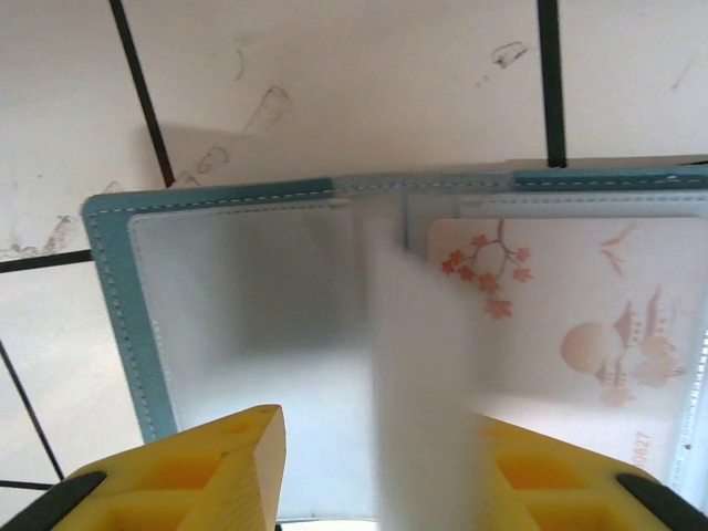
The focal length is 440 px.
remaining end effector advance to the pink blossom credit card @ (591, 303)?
Close to 0.6 in.

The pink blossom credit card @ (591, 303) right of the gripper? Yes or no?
Yes.

